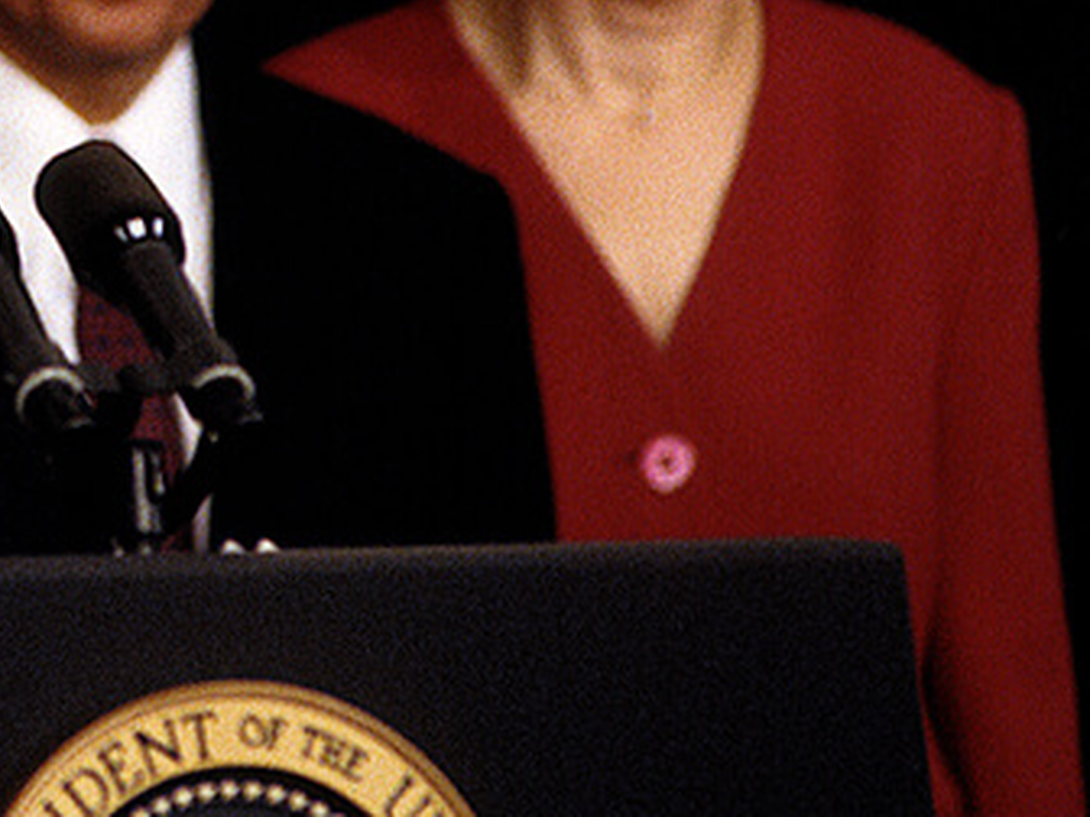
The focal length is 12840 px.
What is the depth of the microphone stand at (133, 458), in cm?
503.2
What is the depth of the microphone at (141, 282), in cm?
506.0
